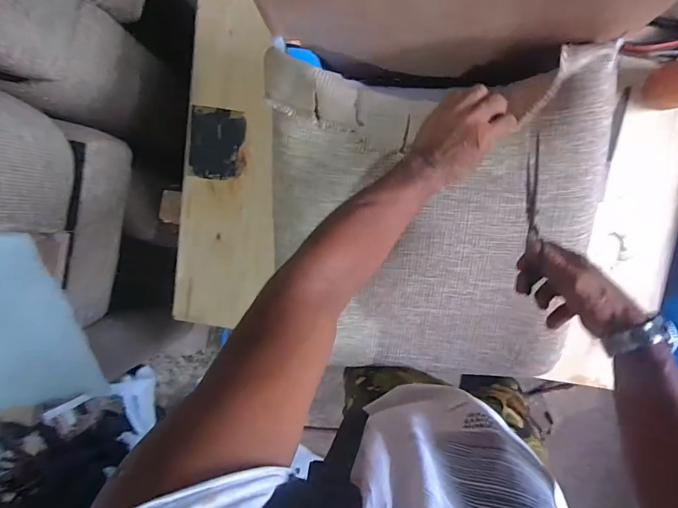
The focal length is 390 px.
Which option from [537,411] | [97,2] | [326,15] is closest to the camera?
[326,15]

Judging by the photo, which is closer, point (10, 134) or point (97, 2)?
point (10, 134)

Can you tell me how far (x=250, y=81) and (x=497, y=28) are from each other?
45.7 centimetres

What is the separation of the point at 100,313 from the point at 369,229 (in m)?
0.65

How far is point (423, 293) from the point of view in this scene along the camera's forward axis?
1.998 feet

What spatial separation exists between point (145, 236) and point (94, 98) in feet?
1.03

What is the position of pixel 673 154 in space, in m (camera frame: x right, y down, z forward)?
(0.609, -0.181, 0.682)

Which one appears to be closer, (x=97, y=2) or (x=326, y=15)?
(x=326, y=15)

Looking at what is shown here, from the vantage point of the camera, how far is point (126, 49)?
2.426 feet

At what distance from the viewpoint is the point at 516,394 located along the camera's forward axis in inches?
29.37

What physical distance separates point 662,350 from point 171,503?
410 mm

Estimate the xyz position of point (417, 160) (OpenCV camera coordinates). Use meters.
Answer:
(0.094, -0.111, 0.461)

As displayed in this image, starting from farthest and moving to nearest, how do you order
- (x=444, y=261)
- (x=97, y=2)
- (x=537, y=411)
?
(x=537, y=411)
(x=97, y=2)
(x=444, y=261)

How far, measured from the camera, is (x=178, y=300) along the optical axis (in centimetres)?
81.7

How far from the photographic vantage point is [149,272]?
0.96 meters

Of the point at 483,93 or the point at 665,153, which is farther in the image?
the point at 665,153

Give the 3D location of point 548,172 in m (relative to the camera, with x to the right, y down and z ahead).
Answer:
(0.289, -0.112, 0.523)

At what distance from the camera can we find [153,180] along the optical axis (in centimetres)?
89.8

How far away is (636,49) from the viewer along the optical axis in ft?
2.29

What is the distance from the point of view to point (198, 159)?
0.77 metres

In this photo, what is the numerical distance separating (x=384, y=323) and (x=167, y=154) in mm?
650

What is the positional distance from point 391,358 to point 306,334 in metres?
0.41

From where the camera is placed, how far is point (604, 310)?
371 mm
